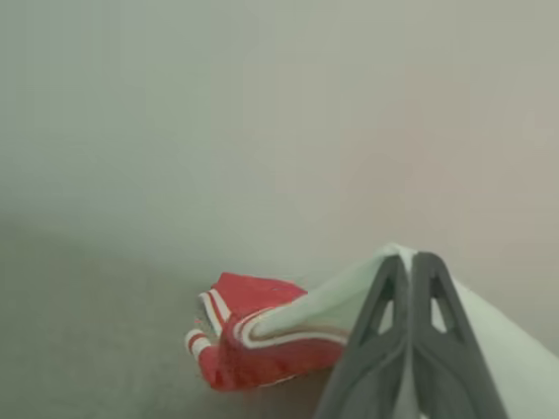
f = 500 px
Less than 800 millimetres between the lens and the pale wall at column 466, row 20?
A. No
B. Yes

B

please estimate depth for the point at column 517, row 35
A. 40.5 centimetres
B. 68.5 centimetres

A

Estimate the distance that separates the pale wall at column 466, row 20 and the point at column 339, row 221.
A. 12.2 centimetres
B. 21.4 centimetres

B

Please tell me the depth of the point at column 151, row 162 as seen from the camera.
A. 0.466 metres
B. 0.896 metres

A

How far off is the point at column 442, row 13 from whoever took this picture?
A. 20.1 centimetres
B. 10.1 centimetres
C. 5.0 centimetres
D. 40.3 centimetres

D

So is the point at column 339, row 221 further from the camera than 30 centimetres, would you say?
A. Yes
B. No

A

